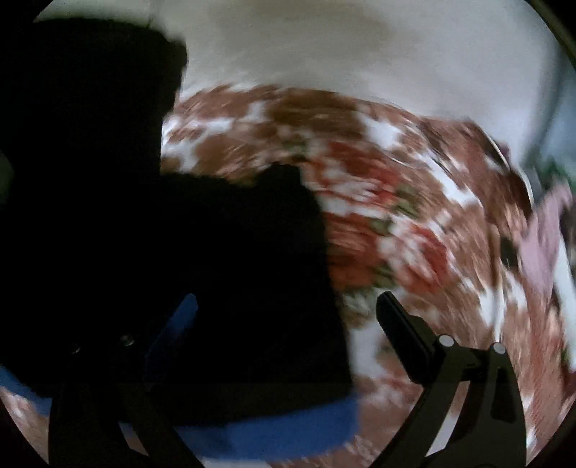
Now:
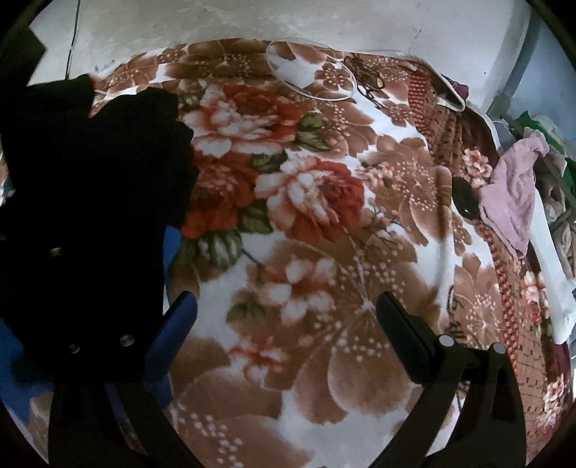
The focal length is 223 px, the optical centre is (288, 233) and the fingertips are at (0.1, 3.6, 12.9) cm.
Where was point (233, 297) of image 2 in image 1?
[377, 340]
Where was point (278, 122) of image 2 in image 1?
[379, 186]
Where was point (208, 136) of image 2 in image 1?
[325, 192]
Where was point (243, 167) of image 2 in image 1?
[362, 228]
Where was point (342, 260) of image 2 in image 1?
[441, 308]
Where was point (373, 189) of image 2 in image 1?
[452, 251]
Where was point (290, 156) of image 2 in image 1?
[395, 221]
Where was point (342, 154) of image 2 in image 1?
[428, 219]
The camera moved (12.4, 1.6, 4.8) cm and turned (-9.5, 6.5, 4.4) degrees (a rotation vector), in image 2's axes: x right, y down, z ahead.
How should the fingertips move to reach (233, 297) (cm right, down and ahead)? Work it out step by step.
Same point in image 1: (377, 340)
Lens distortion: too large to triangulate
Depth by eye ≈ 18.1 cm
Right of the camera ≈ -4.7 cm
Down from the camera ≈ 5.5 cm
From the fingertips = (right, down, depth) - fingertips = (-4.7, 5.5, 18.1) - (0.1, 3.6, 12.9) = (-4.8, 1.9, 5.2) cm
Between the fingers? no
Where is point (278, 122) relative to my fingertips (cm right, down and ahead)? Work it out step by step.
Same point in image 1: (379, 186)
Lens distortion: too large to triangulate
Depth by eye ≈ 30.4 cm
Right of the camera ≈ -1.4 cm
Down from the camera ≈ -16.7 cm
From the fingertips = (right, down, depth) - fingertips = (-1.4, -16.7, 30.4) - (0.1, 3.6, 12.9) = (-1.5, -20.3, 17.5) cm
Between the fingers? no
